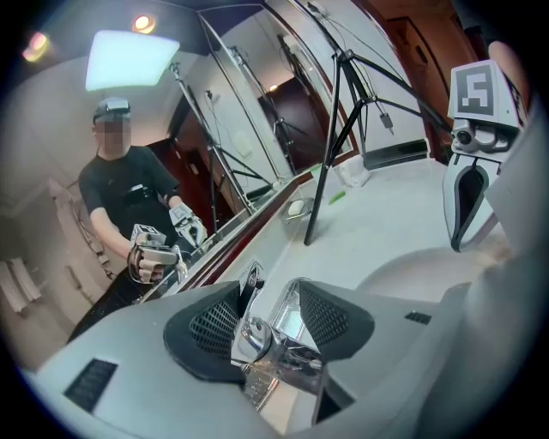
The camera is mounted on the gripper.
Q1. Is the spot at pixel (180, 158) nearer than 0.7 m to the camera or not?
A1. no

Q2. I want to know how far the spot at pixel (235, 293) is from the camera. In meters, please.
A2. 0.10 m

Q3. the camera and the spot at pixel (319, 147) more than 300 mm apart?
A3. yes

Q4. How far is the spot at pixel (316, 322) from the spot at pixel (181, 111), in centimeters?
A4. 176 cm

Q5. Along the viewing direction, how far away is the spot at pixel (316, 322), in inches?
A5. 3 in

